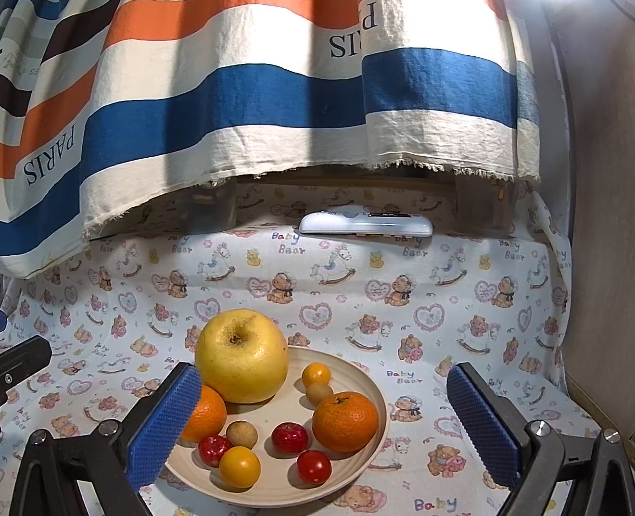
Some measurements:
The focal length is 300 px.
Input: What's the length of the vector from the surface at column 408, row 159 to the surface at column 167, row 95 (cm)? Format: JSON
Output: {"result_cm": 25.9}
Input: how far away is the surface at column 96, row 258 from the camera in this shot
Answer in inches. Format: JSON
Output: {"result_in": 13.2}
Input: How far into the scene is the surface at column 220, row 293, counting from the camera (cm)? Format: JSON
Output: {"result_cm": 33.3}
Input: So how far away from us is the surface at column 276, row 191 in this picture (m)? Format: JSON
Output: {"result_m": 0.434}
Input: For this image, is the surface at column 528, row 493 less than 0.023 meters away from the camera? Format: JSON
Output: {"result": false}
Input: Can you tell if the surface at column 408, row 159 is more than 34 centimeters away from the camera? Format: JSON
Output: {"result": false}
